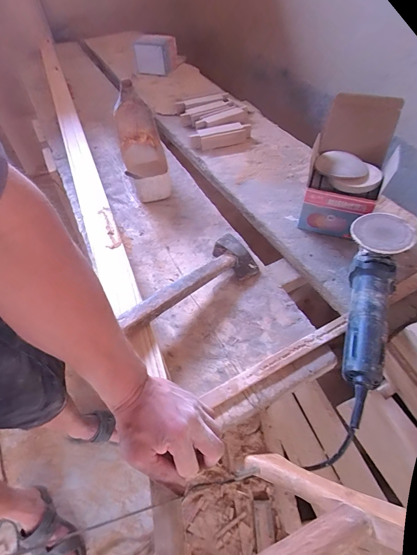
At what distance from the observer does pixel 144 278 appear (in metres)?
0.59

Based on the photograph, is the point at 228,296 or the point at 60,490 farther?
the point at 60,490

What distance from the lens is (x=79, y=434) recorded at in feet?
3.13

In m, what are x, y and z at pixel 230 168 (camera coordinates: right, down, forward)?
(0.063, -0.310, 0.844)

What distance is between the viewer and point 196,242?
0.65 m

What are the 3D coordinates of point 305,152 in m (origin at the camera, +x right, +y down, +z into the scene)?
(0.284, -0.367, 0.873)

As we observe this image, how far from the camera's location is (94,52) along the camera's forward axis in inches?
63.83

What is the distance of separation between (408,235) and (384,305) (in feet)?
0.41

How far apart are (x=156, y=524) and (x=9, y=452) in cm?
101.1

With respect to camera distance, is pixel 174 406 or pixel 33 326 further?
pixel 174 406

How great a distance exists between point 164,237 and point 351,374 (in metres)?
0.45

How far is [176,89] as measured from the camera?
1.29m

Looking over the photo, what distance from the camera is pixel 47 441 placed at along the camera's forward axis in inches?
41.04

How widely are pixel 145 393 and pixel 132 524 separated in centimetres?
84.6

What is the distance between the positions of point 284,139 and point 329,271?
54.2cm

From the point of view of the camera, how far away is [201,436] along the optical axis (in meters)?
0.34

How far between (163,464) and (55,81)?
1.49 metres

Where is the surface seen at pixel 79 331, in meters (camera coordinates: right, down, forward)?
(-0.122, 0.051, 0.281)

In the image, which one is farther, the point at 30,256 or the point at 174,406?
the point at 174,406

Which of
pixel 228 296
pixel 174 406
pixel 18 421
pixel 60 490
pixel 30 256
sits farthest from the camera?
pixel 60 490

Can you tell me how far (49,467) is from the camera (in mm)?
994

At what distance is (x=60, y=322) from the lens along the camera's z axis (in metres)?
0.26

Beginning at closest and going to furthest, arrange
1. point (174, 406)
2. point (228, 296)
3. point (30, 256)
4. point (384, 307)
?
point (30, 256) → point (174, 406) → point (384, 307) → point (228, 296)
